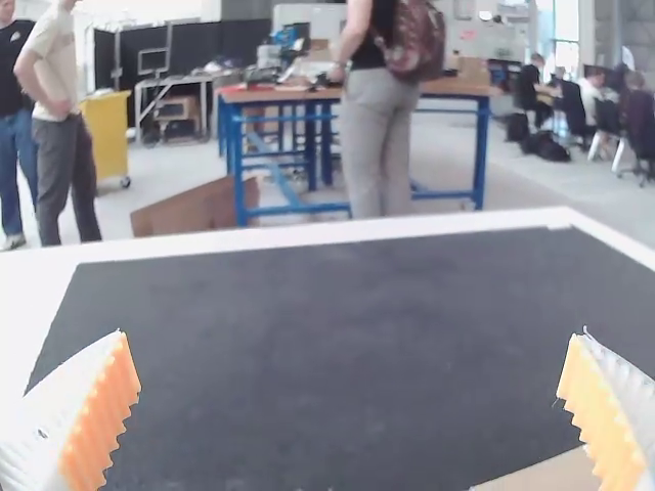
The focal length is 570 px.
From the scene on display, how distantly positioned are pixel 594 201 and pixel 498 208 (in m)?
0.91

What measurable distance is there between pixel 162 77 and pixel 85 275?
5390mm

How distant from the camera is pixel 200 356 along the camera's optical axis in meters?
0.63

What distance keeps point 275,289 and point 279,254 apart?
148 mm

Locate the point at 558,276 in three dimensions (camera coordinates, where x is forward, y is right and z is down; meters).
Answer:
(0.870, 0.335, 0.034)

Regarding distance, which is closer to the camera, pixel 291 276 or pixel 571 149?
pixel 291 276

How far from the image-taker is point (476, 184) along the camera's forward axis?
303.9cm

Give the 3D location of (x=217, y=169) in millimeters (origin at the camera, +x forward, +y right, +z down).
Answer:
(4489, -1113, -709)

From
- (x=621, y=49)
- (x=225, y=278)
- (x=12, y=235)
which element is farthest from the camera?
(x=621, y=49)

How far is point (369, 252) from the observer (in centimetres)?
97.0

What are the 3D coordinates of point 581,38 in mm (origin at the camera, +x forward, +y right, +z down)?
(6104, 2892, -2751)

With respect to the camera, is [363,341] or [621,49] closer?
[363,341]

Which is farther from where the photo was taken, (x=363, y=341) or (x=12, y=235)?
(x=12, y=235)

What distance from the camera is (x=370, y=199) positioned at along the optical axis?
231.7 centimetres

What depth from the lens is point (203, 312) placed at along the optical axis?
0.74m

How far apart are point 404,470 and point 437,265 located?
49.7 cm

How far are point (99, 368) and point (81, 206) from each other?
2717 millimetres

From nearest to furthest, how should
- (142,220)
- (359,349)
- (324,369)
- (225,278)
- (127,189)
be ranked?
(324,369)
(359,349)
(225,278)
(142,220)
(127,189)

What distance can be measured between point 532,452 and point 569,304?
0.36 meters

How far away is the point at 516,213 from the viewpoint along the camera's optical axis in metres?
1.22

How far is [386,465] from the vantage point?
0.46 metres

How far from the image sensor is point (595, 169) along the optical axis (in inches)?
200.35

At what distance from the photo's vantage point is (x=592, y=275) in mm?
878
